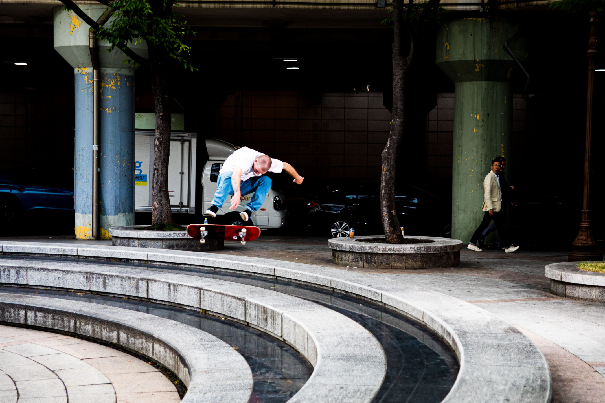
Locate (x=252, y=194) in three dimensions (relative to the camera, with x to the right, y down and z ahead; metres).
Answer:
(-1.04, -0.14, 12.87)

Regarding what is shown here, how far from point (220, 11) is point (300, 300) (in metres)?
8.58

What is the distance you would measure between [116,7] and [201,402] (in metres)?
8.97

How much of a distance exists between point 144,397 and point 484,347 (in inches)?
111

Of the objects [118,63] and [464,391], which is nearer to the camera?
[464,391]

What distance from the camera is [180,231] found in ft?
36.9

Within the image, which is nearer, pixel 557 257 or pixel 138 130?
pixel 557 257

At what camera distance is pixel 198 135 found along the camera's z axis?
16788mm

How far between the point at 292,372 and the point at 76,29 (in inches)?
417

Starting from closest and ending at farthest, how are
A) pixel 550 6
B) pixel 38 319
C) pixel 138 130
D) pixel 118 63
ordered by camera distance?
pixel 38 319 → pixel 550 6 → pixel 118 63 → pixel 138 130

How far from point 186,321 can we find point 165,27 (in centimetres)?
604

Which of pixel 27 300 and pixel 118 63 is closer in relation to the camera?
pixel 27 300

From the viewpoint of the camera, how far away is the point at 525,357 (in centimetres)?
416

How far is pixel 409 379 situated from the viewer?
13.6 ft

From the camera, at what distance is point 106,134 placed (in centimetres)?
1348

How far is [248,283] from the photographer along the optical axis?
26.4 ft

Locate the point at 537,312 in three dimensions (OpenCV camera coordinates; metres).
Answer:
(2.35, 1.11, 6.14)

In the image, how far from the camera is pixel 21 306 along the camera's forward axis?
25.4ft

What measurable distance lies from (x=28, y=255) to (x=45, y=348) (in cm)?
429

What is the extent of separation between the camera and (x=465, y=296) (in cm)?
701

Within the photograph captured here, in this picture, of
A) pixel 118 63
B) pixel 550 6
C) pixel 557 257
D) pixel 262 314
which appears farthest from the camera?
pixel 118 63

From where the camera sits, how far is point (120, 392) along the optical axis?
17.7 feet

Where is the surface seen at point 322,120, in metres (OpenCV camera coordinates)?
(0.93, -3.83, 29.50)
